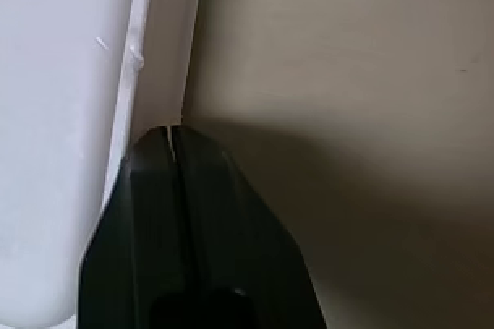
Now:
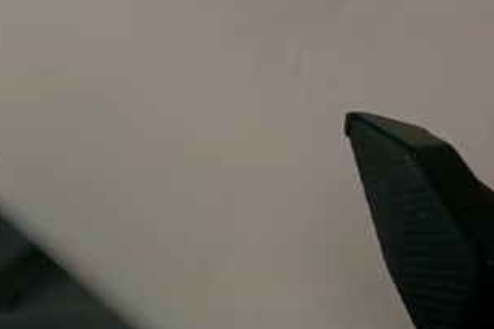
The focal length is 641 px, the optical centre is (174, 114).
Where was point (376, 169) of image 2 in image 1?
on the gripper
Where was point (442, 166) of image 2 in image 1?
on the gripper
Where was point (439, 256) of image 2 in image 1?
on the gripper
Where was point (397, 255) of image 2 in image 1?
on the gripper
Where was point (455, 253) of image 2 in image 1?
on the gripper
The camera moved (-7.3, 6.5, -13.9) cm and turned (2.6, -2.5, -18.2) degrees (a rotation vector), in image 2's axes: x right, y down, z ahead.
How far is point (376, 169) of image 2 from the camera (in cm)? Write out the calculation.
In image 1: it moves with the camera, so can't triangulate
Estimated depth ≈ 11.9 cm
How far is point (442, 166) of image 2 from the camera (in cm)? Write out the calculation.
In image 1: it moves with the camera, so can't triangulate
Estimated depth ≈ 9.9 cm
